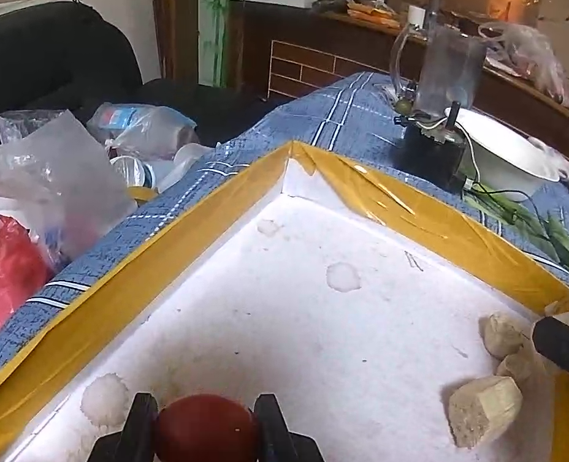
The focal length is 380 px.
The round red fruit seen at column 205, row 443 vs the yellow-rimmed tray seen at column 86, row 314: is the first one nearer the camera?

yep

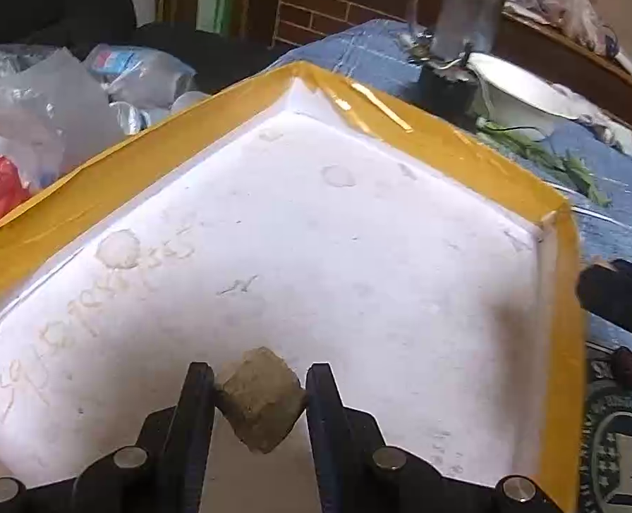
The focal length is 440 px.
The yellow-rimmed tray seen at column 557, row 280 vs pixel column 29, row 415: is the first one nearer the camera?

nope

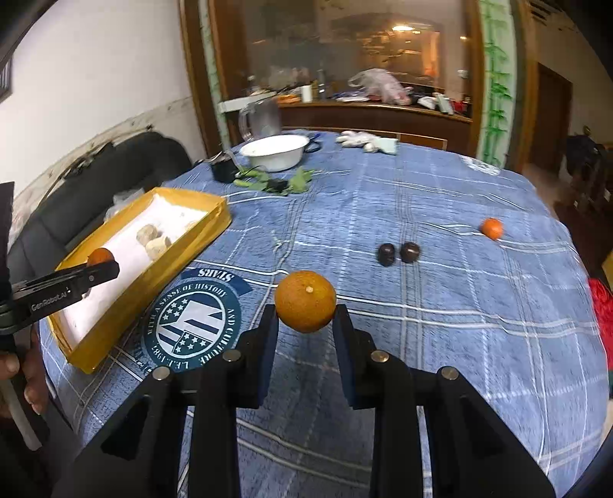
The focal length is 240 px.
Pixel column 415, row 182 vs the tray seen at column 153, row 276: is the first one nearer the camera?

nope

